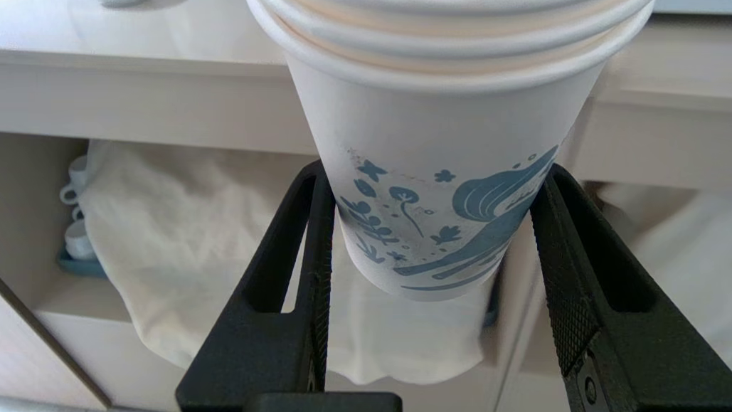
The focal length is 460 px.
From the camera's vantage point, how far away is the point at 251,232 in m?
0.737

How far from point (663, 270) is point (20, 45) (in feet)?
2.613

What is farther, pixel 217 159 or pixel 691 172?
pixel 217 159

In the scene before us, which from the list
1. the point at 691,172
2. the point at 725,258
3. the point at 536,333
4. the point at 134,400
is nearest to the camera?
the point at 691,172

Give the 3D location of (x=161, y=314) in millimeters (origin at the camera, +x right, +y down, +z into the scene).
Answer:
(-341, 180, 811)

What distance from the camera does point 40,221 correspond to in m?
0.847

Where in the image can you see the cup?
(435,118)

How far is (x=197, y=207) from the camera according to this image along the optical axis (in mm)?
768

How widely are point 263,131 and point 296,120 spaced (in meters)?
0.041

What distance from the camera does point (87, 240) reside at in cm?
86.1

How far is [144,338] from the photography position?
31.87 inches

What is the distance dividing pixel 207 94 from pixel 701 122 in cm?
44.9

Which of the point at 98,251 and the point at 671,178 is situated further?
the point at 98,251

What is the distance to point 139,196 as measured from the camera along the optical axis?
798mm

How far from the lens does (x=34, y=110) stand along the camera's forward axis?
523 millimetres

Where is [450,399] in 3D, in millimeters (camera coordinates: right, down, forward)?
(147, 332, 803)

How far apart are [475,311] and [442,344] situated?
0.073 meters

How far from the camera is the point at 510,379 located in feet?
2.382
